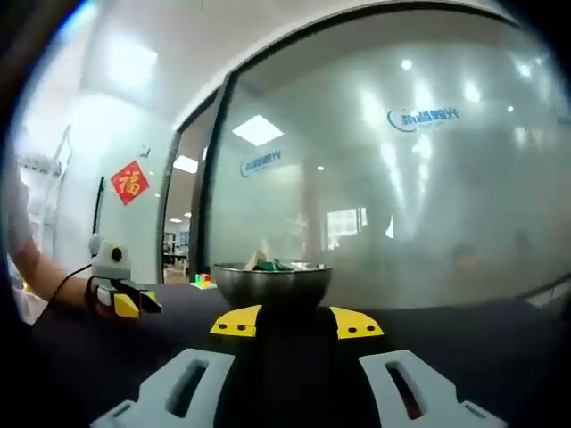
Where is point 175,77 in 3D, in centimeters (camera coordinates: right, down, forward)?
(-112.7, -135.0, 113.6)

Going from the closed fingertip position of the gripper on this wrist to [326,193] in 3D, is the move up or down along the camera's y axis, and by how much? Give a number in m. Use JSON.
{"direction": "up", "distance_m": 0.131}

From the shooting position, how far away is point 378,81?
0.502 metres

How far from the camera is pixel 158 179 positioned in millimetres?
1511

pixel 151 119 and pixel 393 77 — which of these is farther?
pixel 151 119

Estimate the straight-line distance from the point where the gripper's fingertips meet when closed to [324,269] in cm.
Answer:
23.8

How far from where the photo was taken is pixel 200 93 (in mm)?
1442

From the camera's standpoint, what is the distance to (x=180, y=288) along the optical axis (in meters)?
0.616

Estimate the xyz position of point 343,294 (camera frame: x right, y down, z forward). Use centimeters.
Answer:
(14.2, 21.5, 49.2)

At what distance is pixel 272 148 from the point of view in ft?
2.411

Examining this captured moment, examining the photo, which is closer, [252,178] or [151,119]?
[252,178]

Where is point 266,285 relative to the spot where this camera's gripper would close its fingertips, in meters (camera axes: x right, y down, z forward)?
(-0.058, 0.057, 0.174)

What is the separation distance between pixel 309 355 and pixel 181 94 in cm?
223.7

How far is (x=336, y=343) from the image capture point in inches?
2.76

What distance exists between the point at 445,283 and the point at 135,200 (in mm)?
2151

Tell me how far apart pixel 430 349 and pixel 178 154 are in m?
2.207

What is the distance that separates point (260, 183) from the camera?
2.430 ft

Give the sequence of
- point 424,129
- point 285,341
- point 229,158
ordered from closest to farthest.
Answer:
point 285,341 → point 424,129 → point 229,158

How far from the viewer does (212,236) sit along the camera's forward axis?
908mm

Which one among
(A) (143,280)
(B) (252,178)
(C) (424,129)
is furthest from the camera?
(A) (143,280)

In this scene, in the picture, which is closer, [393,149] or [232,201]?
[393,149]

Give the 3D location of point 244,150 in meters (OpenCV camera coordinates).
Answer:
(-0.241, -0.333, 0.850)

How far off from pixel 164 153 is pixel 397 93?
2062 millimetres

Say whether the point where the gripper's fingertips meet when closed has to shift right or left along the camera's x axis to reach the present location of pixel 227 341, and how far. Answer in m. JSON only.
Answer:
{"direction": "left", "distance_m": 0.040}

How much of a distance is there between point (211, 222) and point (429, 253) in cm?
95.8

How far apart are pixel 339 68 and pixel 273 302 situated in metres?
0.886

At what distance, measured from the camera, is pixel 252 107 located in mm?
893
